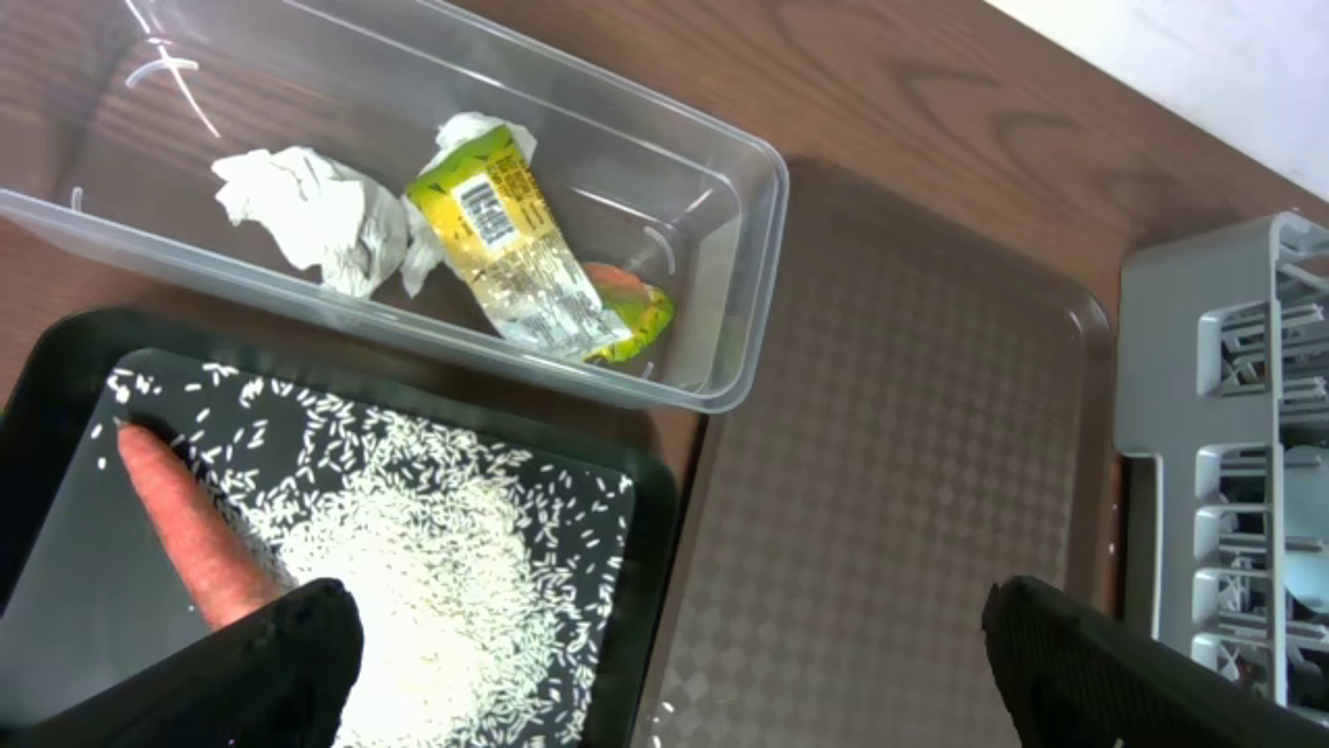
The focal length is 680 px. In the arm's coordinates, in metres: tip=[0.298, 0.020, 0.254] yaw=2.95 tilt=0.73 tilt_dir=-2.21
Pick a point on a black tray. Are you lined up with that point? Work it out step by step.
Black tray: pixel (90, 341)
Going straight down, the gripper lands at: (479, 534)
Gap right in the picture ≈ -0.171 m
Gap up in the picture ≈ 0.083 m
Picture right, in the arm's axes = (cos(yaw), sin(yaw)) = (cos(2.95), sin(2.95)) = (-0.982, 0.190)
Picture up, in the arm's axes = (-sin(yaw), cos(yaw)) = (-0.190, -0.982)
Move = gap right × picture right + gap up × picture up = -0.171 × (-0.982, 0.190) + 0.083 × (-0.190, -0.982) = (0.152, -0.114) m
New position = tip + move = (0.298, 0.020) + (0.152, -0.114) = (0.450, -0.094) m
Length of the move = √(0.152² + (-0.114)²) = 0.190 m
Lined up (within 0.02 m)? 0.190 ≥ 0.02, so no
